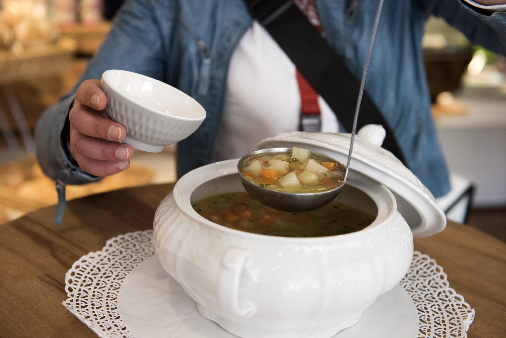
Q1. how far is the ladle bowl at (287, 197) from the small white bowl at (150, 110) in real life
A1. 15.8 centimetres.

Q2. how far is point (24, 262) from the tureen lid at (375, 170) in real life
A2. 38.9 centimetres.

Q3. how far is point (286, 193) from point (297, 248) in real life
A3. 6.5 centimetres.

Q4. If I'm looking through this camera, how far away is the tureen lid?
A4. 59.2 centimetres.

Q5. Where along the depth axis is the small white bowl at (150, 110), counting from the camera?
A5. 59.5 centimetres.

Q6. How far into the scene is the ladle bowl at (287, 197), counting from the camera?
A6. 57.1 centimetres.

